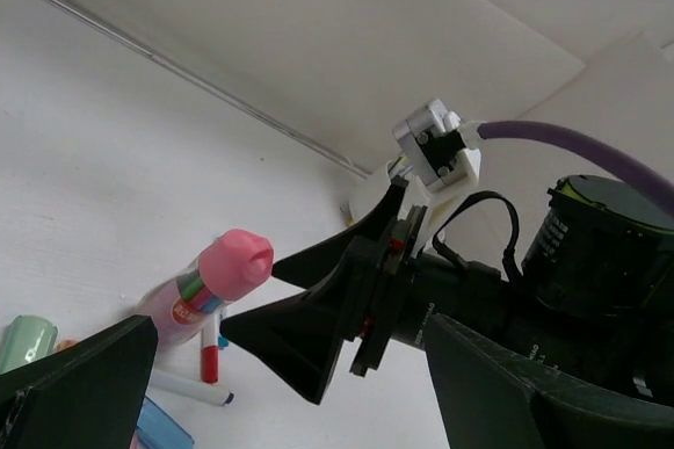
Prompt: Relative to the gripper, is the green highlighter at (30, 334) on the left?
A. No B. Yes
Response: B

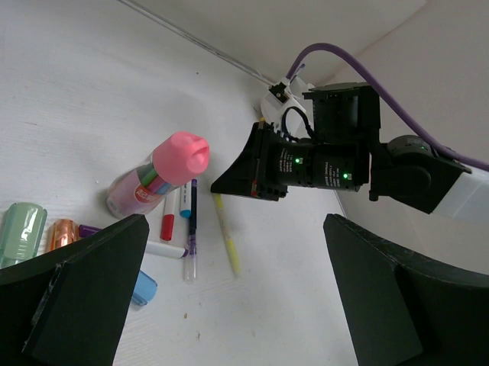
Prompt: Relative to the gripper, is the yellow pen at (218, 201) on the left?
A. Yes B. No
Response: A

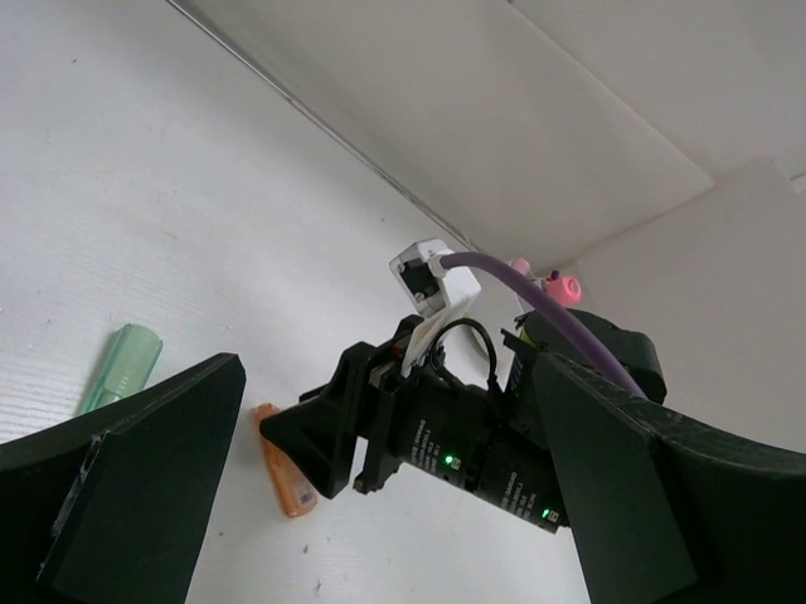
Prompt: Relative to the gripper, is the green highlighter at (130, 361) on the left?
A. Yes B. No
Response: A

